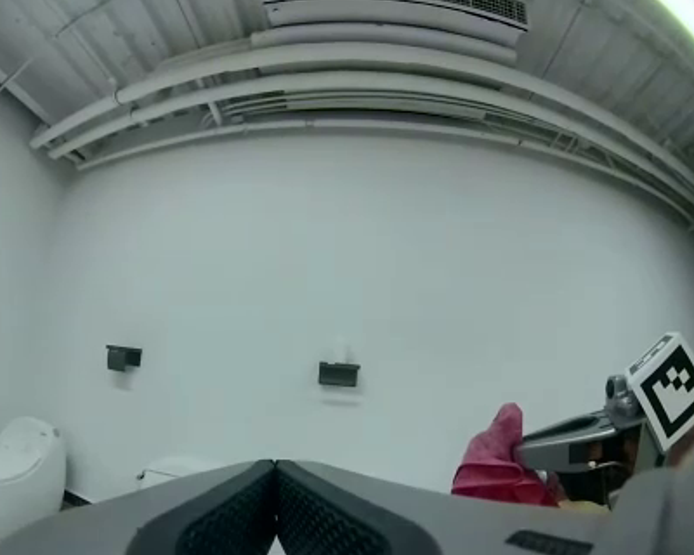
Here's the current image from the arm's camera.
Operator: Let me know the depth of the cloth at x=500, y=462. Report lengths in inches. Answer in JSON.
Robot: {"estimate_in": 8.5}
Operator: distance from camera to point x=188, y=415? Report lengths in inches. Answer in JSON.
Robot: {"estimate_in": 37.5}
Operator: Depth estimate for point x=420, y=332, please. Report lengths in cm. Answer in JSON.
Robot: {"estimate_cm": 119.7}
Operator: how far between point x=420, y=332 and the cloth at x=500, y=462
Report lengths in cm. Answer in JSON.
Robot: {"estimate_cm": 100.0}
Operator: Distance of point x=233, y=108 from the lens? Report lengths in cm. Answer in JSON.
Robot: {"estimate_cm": 144.3}
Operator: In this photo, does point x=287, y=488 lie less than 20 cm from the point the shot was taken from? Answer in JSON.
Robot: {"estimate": true}
